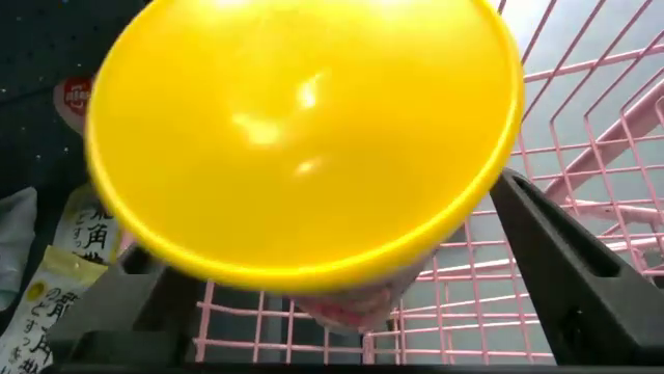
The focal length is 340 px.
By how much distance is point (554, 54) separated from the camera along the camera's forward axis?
940 mm

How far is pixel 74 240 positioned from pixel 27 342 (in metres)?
0.121

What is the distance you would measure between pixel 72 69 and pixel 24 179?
0.997 feet

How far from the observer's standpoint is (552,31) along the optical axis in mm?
961

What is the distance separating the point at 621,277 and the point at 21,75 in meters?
0.437

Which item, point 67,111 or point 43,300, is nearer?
point 67,111

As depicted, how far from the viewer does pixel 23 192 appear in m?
0.517

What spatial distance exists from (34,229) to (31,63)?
12.88 inches

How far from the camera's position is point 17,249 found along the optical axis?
484mm

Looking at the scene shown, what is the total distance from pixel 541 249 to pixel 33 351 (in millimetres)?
519

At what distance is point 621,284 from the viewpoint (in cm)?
7.4

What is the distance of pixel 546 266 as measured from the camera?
3.49 inches

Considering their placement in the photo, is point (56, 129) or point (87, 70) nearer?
point (87, 70)

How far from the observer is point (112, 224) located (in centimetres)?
43.3

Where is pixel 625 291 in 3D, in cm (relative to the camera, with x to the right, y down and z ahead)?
(6.2, 2.1, 7.2)

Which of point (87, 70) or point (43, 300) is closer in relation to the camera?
point (87, 70)

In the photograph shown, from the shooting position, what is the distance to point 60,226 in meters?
0.467

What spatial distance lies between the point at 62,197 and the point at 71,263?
0.458ft

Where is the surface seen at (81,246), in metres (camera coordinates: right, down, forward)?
(-0.321, 0.073, 0.438)

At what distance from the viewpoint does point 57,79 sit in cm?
31.4

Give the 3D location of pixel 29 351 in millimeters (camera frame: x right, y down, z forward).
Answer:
(-341, 182, 389)
